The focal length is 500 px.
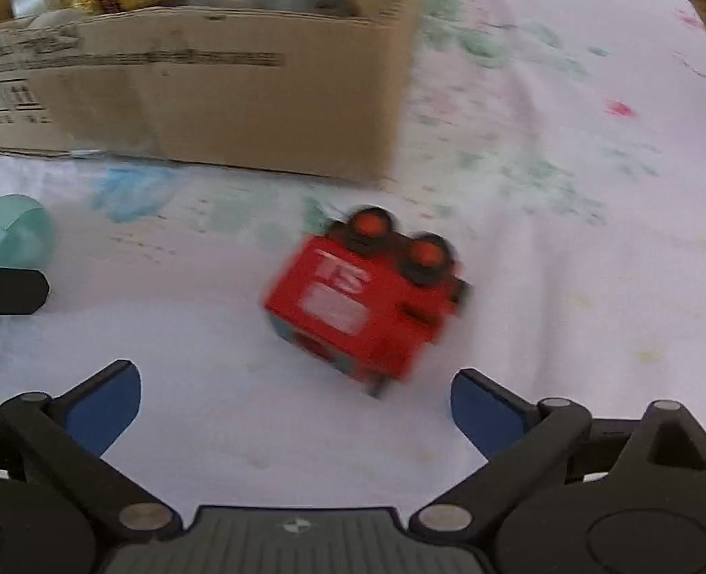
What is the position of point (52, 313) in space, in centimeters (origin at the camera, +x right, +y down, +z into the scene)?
(-11.8, 1.2, 17.5)

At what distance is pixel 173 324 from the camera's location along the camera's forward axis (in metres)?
0.175

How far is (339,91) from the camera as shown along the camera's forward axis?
0.159 m

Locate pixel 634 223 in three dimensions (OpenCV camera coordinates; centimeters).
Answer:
(12.3, -2.5, 19.6)

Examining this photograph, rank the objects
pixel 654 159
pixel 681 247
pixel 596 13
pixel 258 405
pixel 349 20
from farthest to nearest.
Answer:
pixel 596 13 > pixel 654 159 > pixel 681 247 > pixel 258 405 > pixel 349 20

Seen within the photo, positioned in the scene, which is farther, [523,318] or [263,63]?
[523,318]

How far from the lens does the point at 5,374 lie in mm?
161

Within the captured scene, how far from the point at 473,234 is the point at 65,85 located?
0.176 meters

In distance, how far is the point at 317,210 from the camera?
0.199 meters

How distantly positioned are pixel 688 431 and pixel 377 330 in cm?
9.0

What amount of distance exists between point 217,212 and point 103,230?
2.00 inches

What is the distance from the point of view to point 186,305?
0.179 metres

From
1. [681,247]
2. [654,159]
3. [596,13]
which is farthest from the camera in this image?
[596,13]

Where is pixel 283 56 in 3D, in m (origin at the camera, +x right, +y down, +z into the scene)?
(-0.021, -0.073, 0.149)

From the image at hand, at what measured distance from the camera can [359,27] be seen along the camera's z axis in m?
0.136

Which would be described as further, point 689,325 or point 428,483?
point 689,325

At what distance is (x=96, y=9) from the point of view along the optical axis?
228 millimetres

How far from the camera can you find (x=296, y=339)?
0.162 meters

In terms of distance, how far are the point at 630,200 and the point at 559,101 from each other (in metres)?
0.067

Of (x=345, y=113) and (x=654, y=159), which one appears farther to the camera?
(x=654, y=159)

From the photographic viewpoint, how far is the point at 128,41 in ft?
0.491

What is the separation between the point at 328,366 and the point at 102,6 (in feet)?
0.767

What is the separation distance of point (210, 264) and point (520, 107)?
0.165m
